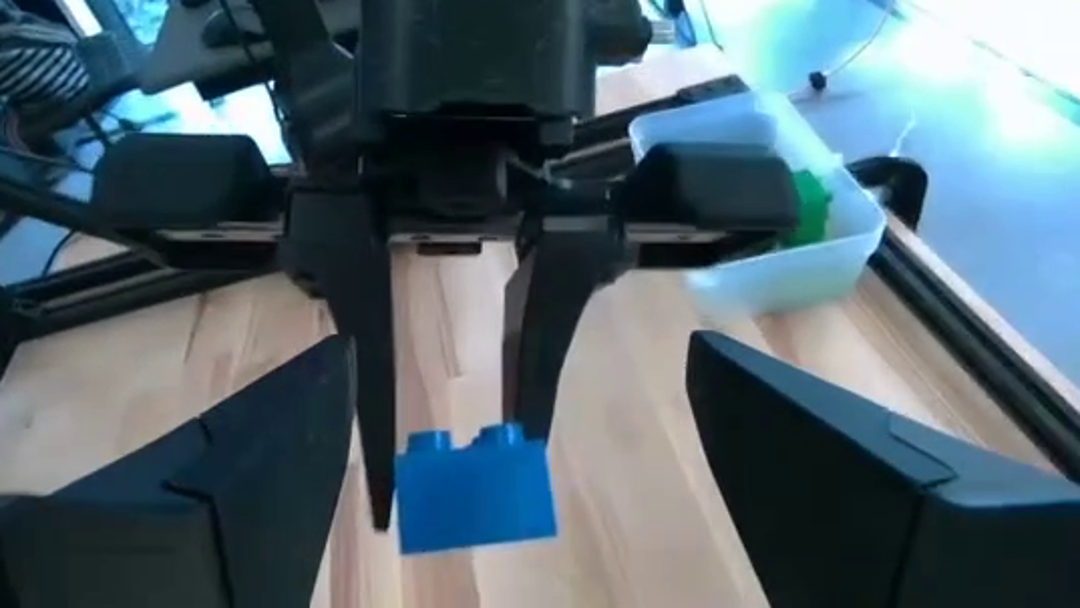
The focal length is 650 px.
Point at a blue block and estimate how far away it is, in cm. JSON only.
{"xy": [475, 490], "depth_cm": 13.6}
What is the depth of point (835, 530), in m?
0.07
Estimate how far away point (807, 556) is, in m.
0.07
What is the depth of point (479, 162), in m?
0.18
